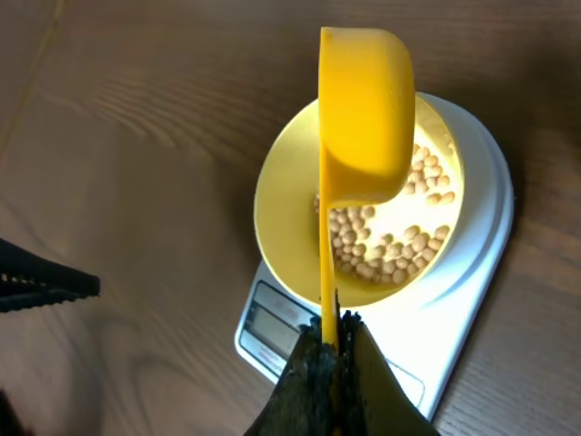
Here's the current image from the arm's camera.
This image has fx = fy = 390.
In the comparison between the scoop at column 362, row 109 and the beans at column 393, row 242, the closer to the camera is the scoop.
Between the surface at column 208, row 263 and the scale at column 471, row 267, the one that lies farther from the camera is the surface at column 208, row 263.
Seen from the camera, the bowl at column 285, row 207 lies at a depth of 242 mm.
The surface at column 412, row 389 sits 216 mm from the camera.
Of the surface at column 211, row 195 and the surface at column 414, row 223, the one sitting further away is the surface at column 211, row 195.
